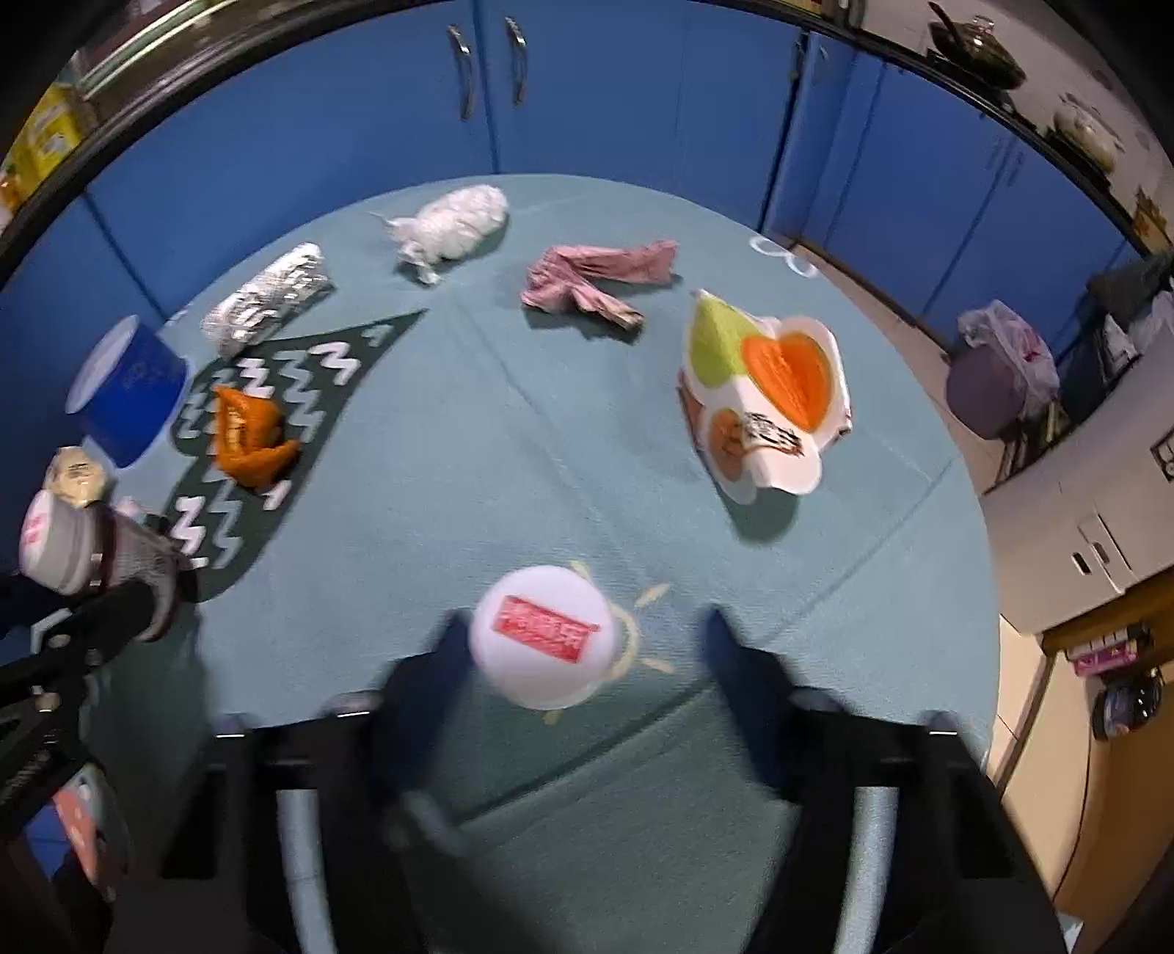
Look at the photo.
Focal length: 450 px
Prompt: What's the white-lidded container at (544,637)'s width, in metres? Roughly is fine.
Response: 0.04

Prompt: Find the distance between the white-lidded container at (544,637) and the camera. Measure in metres. Roughly is fine.
Response: 0.11

